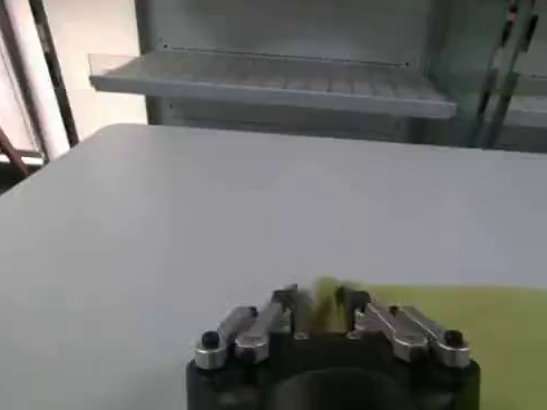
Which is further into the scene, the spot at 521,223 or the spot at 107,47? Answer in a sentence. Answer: The spot at 107,47 is the farther one.
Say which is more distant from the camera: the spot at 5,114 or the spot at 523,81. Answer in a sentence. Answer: My answer is the spot at 5,114.
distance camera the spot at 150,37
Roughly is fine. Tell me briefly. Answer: About 1.2 meters.
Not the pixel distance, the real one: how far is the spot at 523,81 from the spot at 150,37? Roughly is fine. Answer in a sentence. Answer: That's roughly 1.2 meters.
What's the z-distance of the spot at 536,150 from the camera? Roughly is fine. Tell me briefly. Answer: About 1.2 meters.
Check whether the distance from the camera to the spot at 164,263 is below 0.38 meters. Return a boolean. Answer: True
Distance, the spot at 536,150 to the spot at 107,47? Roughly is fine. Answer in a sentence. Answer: I'd say 1.6 meters.
